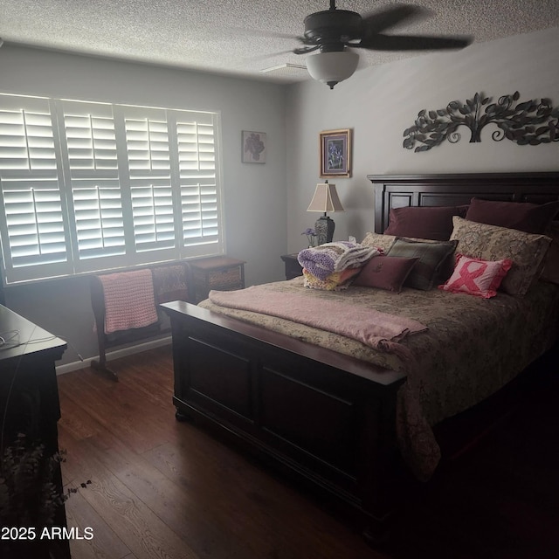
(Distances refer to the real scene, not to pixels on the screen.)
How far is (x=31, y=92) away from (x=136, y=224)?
120 centimetres

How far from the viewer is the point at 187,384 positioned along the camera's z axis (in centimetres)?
287

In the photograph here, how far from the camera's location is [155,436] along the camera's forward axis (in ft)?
9.07

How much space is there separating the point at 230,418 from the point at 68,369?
1785 millimetres

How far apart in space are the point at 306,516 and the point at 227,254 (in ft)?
9.70

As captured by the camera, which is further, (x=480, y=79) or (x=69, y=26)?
(x=480, y=79)

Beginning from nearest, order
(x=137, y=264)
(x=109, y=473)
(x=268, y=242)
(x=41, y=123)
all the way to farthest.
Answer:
(x=109, y=473)
(x=41, y=123)
(x=137, y=264)
(x=268, y=242)

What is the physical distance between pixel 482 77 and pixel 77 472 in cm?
364

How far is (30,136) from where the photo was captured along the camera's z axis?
3.36 m

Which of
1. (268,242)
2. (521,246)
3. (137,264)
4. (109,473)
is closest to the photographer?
(109,473)

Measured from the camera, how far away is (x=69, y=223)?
3.60 metres

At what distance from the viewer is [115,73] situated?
3727 millimetres

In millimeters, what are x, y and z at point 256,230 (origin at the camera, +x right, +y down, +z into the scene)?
(-237, -506, 4898)

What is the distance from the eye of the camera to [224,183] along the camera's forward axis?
454 centimetres

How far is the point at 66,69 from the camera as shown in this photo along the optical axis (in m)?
3.49

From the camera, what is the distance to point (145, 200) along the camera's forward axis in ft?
13.2

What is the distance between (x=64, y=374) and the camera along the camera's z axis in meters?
3.69

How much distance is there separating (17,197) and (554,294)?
3655 millimetres

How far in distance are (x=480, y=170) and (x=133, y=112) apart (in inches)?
109

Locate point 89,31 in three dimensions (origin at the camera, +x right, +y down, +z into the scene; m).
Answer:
(-1.18, -1.54, 2.97)

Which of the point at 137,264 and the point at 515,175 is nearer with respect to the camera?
the point at 515,175

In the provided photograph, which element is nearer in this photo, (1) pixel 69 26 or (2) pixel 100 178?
(1) pixel 69 26

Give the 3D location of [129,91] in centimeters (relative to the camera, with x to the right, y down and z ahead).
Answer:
(-120, -150, 381)
